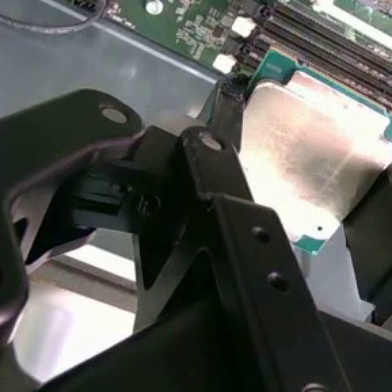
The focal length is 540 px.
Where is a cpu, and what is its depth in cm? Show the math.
Location: (311, 146)
Edge pixels: (248, 97), (363, 192)
Span in pixels = sqrt((363 - 248)**2 + (192 - 97)**2) = 149 px
True span ~ 4.3 cm
Depth = focal length * true span / span in pixels = 540 * 4.3 / 149 = 15.6 cm
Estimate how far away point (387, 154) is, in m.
0.151
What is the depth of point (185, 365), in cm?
7.1
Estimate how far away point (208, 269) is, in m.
0.091
